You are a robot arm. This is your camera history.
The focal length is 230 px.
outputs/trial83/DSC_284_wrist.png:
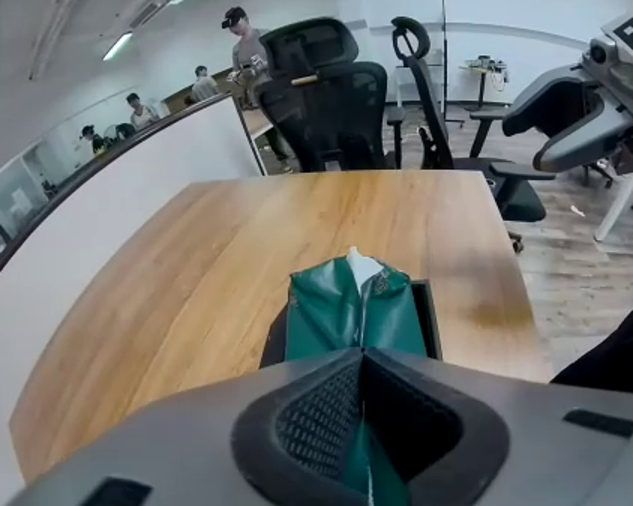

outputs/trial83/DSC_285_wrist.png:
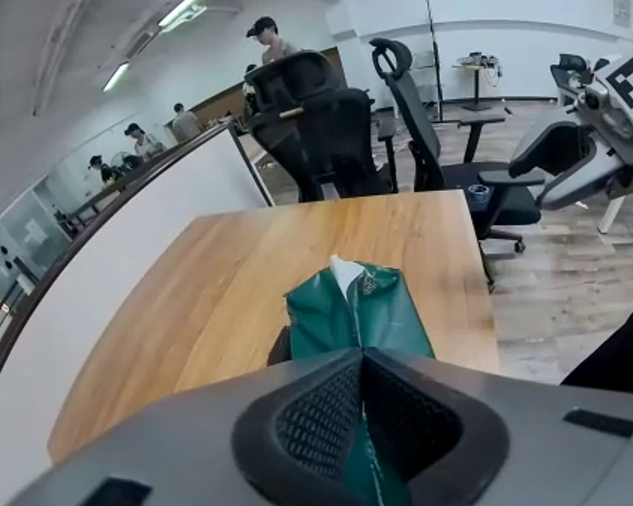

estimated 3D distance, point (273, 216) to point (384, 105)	384.5 cm
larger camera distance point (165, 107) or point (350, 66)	point (165, 107)
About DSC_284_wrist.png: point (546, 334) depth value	70.6 cm
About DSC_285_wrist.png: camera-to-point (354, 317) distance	12.7 cm
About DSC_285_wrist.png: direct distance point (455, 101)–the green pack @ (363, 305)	442.9 cm
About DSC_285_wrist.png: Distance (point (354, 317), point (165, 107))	698.0 cm
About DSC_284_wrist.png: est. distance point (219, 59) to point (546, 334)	606.4 cm
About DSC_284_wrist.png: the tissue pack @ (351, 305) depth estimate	13.0 cm
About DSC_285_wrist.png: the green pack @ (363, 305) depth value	13.1 cm
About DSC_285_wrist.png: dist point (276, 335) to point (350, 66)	426.7 cm
